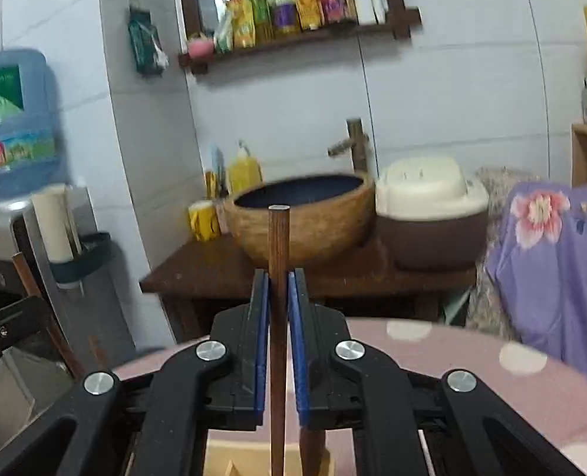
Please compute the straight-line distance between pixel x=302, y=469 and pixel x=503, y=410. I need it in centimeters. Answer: Roughly 18.5 cm in a straight line.
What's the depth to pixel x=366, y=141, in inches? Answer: Maybe 40.2 in.
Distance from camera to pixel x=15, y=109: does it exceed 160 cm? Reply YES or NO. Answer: NO
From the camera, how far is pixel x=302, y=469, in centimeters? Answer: I'd estimate 19.7 cm.
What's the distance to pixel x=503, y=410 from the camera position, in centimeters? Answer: 5.5 cm from the camera.
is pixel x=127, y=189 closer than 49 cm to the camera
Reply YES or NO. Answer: NO
